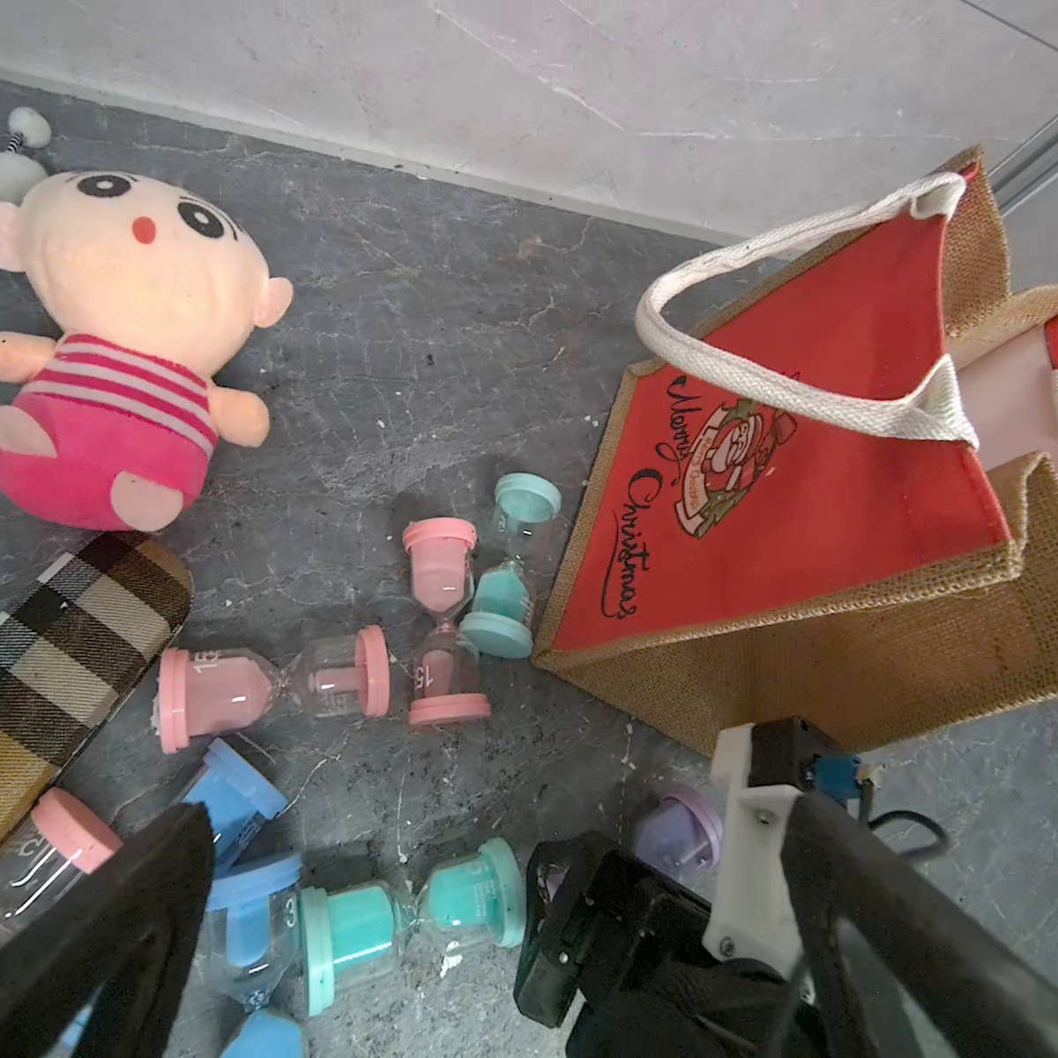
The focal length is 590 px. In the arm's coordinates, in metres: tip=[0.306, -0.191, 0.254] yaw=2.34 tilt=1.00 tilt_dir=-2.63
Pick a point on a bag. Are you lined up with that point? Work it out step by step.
Bag: pixel (845, 567)
Spot straight below the gripper: (325, 838)
Offset right in the picture ≈ 0.162 m
Offset up in the picture ≈ 0.085 m
Picture right, in the arm's axes = (cos(yaw), sin(yaw)) = (cos(2.34), sin(2.34)) = (-0.696, 0.718)
Picture up, in the arm's axes = (-sin(yaw), cos(yaw)) = (-0.718, -0.696)
Move = offset right × picture right + offset up × picture up = 0.162 × (-0.696, 0.718) + 0.085 × (-0.718, -0.696) = (-0.174, 0.057) m
New position = tip + move = (0.306, -0.191) + (-0.174, 0.057) = (0.132, -0.134) m
Distance to move = √((-0.174)² + 0.057²) = 0.183 m
Lined up (within 0.02 m)? 0.183 ≥ 0.02, so no
